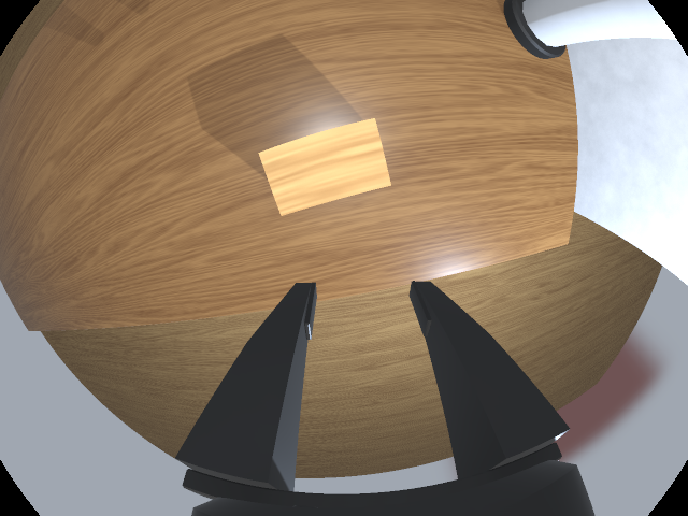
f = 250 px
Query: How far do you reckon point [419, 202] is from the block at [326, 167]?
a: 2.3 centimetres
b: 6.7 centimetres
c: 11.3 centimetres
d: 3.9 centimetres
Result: c
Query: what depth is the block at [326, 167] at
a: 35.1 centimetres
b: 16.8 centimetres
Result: b
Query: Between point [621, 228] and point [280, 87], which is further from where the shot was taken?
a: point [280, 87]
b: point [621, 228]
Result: b
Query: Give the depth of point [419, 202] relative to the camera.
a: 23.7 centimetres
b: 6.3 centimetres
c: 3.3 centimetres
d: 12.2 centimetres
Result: a
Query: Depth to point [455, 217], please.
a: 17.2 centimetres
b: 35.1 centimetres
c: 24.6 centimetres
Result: c
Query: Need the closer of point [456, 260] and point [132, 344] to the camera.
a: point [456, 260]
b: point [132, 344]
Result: a
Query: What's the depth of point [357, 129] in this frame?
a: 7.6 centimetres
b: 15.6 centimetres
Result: b
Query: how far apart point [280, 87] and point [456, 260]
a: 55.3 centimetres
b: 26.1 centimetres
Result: b
